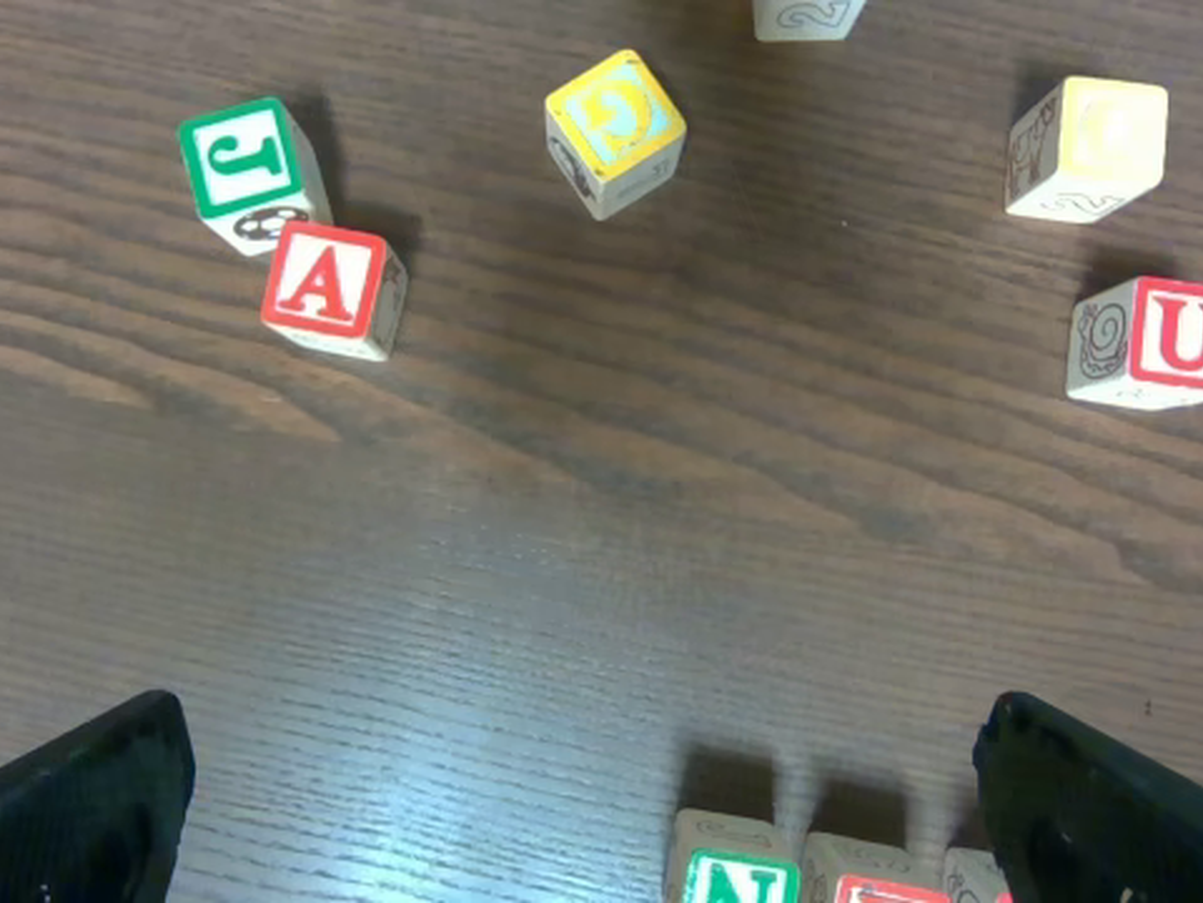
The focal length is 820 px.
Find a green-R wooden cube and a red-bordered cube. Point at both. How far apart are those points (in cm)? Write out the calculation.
Green-R wooden cube: at (246, 146), depth: about 22.6 cm
Red-bordered cube: at (339, 279), depth: about 22.3 cm
Offset across the image: about 4.7 cm
Depth offset = 22.6 - 22.3 = 0.3 cm
Total distance = sqrt(offset across the image^2 + depth offset^2) = sqrt(4.7^2 + 0.3^2) = 4.7 cm
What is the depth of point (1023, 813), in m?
0.08
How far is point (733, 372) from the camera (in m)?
0.25
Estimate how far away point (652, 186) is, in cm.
25.4
